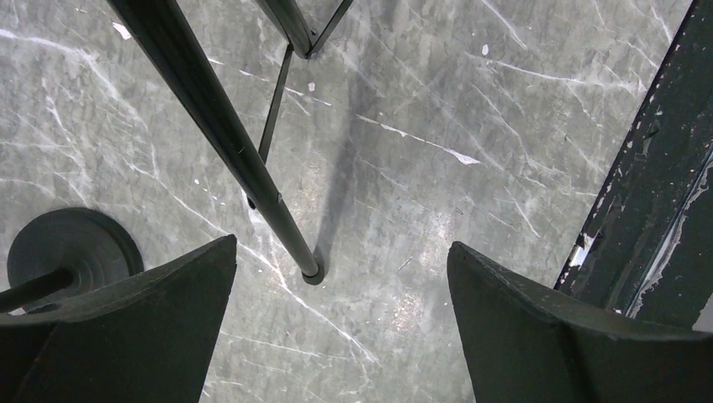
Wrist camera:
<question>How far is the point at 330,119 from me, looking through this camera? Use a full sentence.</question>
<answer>Seen from the camera, the point at 330,119 lies at a depth of 30.2 cm.</answer>
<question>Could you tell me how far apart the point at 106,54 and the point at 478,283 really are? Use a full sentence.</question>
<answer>The actual distance between the point at 106,54 and the point at 478,283 is close to 34.7 cm.</answer>
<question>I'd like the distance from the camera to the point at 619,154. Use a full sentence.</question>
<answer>Measured from the camera, the point at 619,154 is 29.6 cm away.</answer>
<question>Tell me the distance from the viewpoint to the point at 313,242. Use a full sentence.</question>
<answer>The camera is separated from the point at 313,242 by 31.7 cm.</answer>
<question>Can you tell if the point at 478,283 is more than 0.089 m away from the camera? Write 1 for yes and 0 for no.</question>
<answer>1</answer>
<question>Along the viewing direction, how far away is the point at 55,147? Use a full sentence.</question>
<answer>The camera sees the point at 55,147 at a depth of 31.5 cm.</answer>
